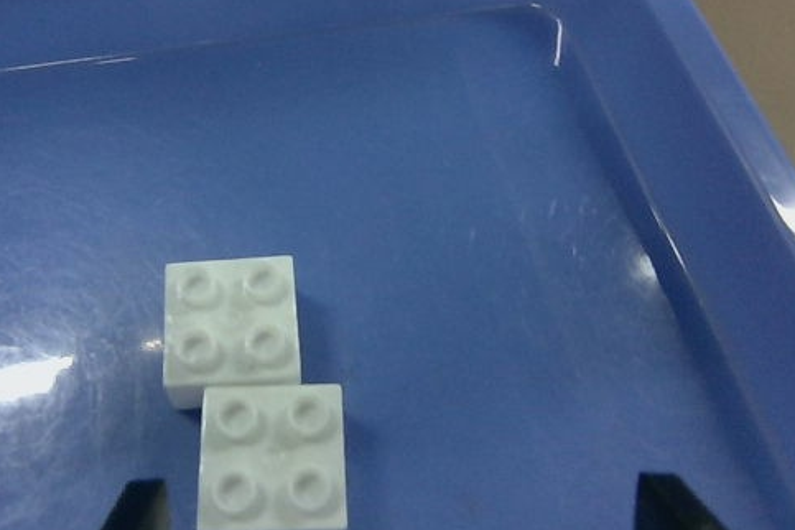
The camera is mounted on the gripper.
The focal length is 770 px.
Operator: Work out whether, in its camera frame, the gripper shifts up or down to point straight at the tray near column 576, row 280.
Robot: up
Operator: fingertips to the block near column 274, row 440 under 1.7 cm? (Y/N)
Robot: N.
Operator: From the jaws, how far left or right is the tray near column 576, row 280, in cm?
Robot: 5.5 to the right
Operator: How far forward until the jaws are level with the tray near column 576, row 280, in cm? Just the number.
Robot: 6.1
